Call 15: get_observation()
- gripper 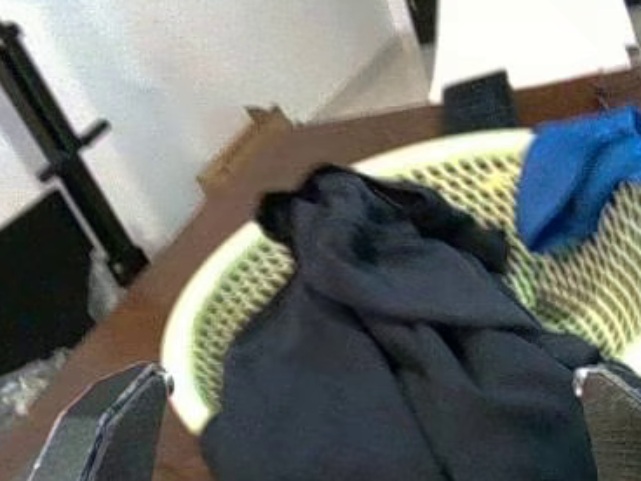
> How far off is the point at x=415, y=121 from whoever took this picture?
823 millimetres
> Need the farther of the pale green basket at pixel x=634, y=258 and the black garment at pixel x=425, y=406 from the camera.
the pale green basket
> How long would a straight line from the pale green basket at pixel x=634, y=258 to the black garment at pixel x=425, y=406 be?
154 millimetres
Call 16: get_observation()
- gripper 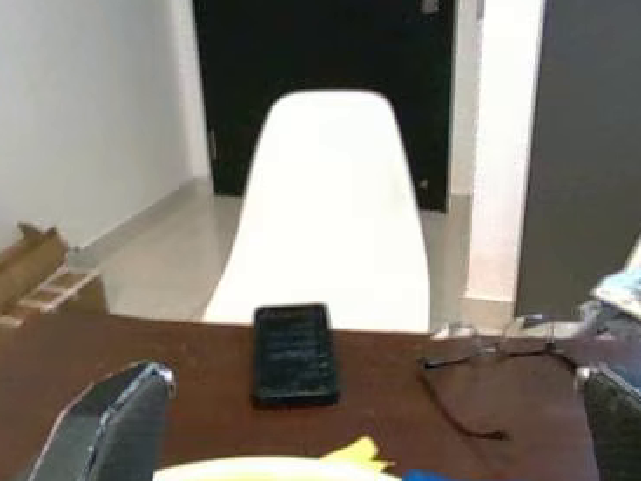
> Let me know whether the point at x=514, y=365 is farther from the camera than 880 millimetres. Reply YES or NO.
NO
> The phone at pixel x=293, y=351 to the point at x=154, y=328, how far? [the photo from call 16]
165 millimetres
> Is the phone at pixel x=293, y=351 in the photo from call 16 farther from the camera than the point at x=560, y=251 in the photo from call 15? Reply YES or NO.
YES
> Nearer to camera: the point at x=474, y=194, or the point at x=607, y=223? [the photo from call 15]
the point at x=607, y=223
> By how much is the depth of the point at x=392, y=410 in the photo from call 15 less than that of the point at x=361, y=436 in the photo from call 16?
259 millimetres
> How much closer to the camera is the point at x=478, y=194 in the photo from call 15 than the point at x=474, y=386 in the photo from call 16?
114 millimetres
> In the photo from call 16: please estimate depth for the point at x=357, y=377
617 millimetres
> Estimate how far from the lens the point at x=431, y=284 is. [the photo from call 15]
342 millimetres
